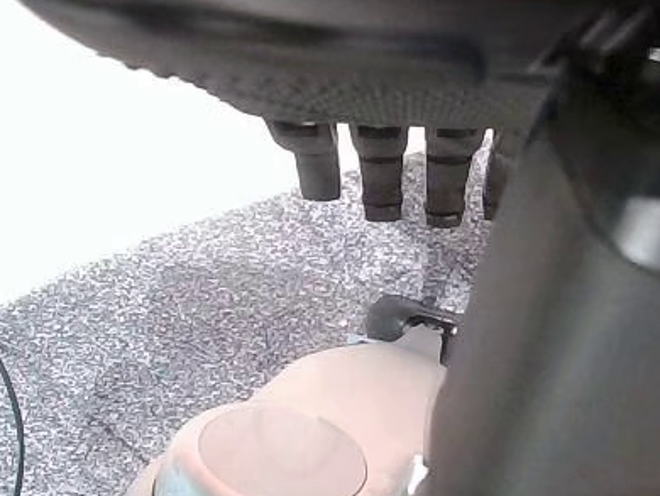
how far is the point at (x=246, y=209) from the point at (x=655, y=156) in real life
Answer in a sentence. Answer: The segment joining the point at (x=655, y=156) and the point at (x=246, y=209) has a length of 49.3cm.
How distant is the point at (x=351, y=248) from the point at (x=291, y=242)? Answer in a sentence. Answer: The estimated distance from the point at (x=351, y=248) to the point at (x=291, y=242) is 6.0cm.
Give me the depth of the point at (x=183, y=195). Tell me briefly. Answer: From the lens, the point at (x=183, y=195) is about 55.2cm away.
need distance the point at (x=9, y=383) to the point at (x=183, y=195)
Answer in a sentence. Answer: A straight line from the point at (x=9, y=383) to the point at (x=183, y=195) would be 25.6cm long.
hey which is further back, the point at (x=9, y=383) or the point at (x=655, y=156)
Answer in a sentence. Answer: Of the point at (x=9, y=383) and the point at (x=655, y=156), the more distant from the viewpoint is the point at (x=9, y=383).
